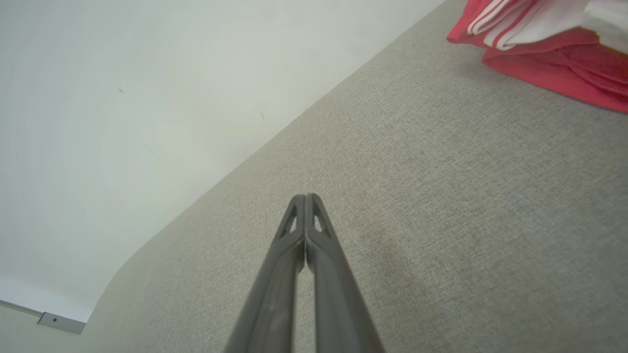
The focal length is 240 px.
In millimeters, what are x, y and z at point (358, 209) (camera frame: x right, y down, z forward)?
(36, 12, 192)

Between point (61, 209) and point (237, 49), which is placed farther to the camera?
point (61, 209)

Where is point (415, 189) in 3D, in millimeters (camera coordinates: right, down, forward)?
(74, -4, 173)

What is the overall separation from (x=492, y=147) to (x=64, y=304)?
4.571 feet

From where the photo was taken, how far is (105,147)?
0.594m

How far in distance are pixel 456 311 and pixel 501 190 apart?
2.95 inches

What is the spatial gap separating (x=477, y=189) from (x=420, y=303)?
0.079m

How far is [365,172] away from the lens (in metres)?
0.212

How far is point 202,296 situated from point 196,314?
0.018 metres

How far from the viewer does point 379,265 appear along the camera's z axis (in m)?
0.157

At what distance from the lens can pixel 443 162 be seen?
0.172 metres

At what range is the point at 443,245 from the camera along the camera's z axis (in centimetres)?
14.2

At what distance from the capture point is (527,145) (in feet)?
0.473

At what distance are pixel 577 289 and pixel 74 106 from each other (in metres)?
0.828

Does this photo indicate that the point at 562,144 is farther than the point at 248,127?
No

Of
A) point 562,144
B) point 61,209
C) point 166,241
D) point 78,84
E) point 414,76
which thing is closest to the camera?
point 562,144

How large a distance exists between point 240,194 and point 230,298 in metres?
0.158

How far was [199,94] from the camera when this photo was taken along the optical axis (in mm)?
550

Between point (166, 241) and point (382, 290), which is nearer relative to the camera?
point (382, 290)

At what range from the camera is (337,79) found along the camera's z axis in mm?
558

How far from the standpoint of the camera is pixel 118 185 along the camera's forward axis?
2.163 feet

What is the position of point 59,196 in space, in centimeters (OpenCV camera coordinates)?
(-72.2, 0.8, 65.1)

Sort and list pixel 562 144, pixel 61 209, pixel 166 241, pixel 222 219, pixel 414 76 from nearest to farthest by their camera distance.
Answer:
1. pixel 562 144
2. pixel 414 76
3. pixel 222 219
4. pixel 166 241
5. pixel 61 209
